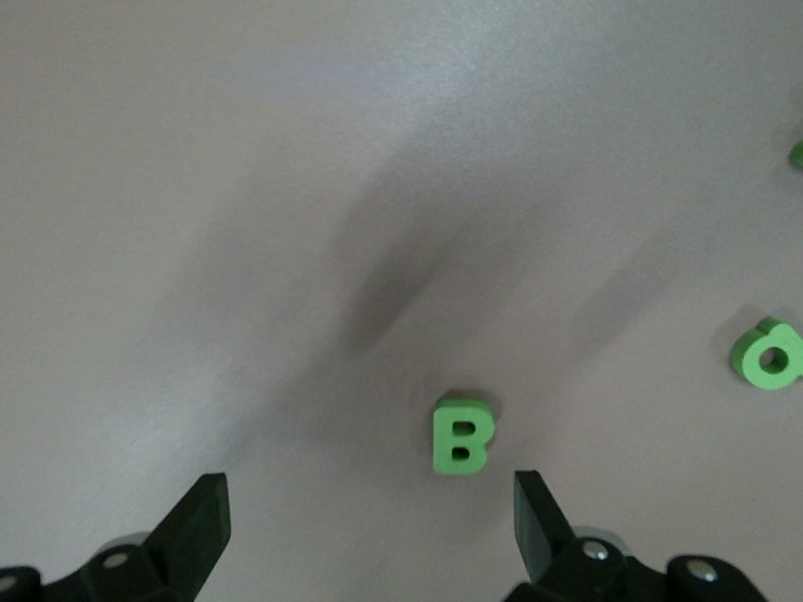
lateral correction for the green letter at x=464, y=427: right 3.7cm
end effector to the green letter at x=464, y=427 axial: 4.2cm
